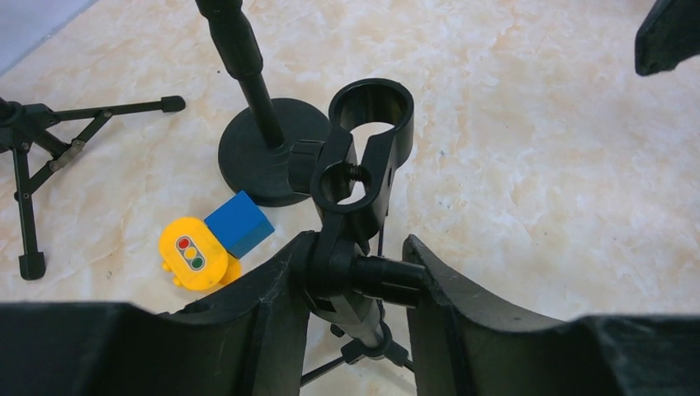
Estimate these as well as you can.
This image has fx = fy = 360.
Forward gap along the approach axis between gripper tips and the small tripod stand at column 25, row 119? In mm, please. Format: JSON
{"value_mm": 142}
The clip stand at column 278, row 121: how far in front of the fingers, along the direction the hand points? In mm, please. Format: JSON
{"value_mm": 157}
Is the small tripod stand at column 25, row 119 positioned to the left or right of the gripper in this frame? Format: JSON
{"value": "left"}
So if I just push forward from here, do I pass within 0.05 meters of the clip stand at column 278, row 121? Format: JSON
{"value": false}
